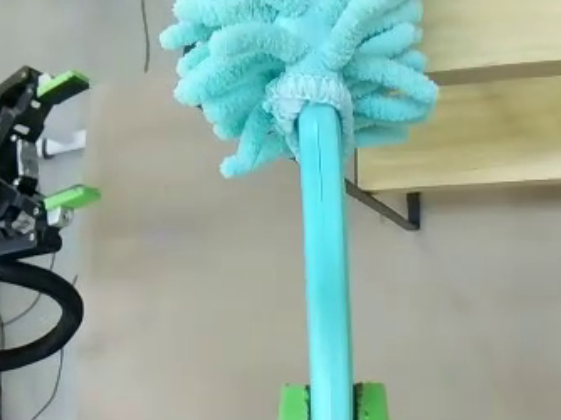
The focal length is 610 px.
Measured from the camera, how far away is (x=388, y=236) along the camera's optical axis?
0.555m

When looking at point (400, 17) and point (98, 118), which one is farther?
point (98, 118)

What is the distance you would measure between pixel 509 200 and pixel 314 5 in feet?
1.320

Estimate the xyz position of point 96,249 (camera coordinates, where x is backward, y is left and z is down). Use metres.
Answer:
(-0.738, 0.228, 0.047)

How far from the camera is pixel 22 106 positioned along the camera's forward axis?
47.5 centimetres

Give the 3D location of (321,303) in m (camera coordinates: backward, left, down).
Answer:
(-0.137, -0.009, 0.021)

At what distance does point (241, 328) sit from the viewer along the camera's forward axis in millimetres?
618

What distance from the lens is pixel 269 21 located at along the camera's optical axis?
5.90 inches

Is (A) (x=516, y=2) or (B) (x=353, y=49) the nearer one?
(B) (x=353, y=49)

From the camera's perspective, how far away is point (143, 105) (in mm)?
733

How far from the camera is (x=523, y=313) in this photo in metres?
0.482

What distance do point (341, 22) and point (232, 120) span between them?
0.127ft

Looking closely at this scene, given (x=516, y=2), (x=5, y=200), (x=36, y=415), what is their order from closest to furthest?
(x=516, y=2), (x=5, y=200), (x=36, y=415)

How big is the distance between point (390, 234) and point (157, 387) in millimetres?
317

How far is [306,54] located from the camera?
148 millimetres

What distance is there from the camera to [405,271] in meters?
0.541

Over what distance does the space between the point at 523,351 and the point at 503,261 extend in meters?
0.079
